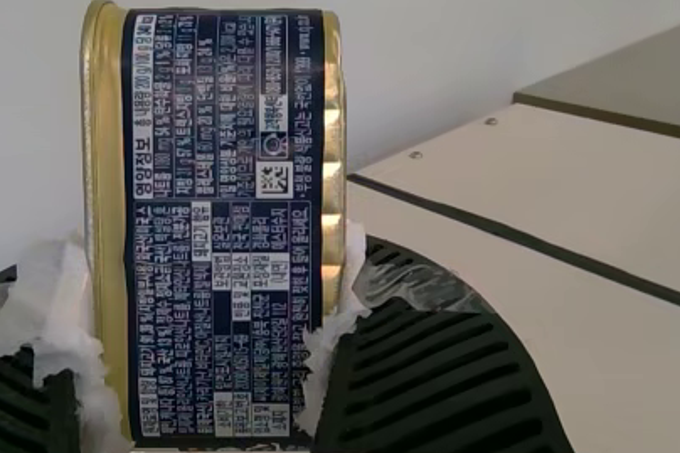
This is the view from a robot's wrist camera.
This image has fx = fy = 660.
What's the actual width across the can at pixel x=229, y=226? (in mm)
45 mm

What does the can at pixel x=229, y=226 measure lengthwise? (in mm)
77 mm

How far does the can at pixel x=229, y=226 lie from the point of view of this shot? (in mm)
113 mm

